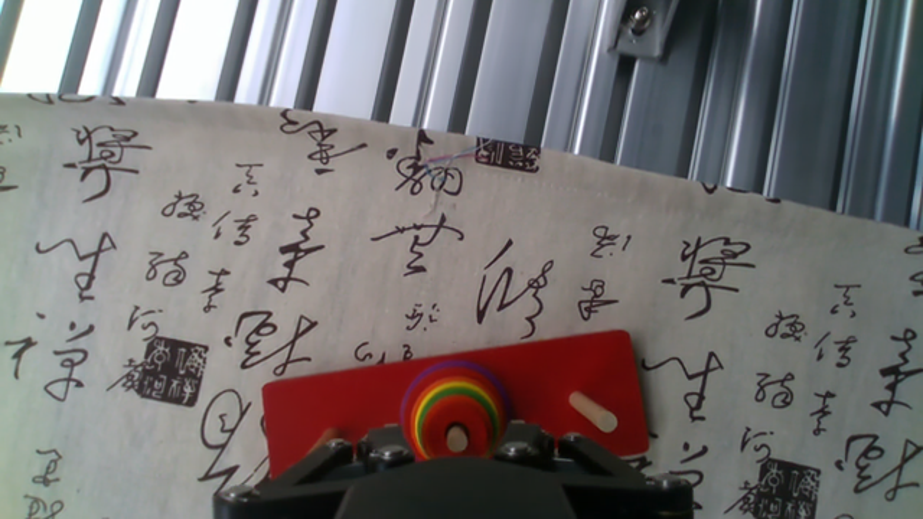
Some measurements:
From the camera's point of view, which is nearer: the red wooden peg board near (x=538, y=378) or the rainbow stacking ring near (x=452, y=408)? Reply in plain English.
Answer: It's the rainbow stacking ring.
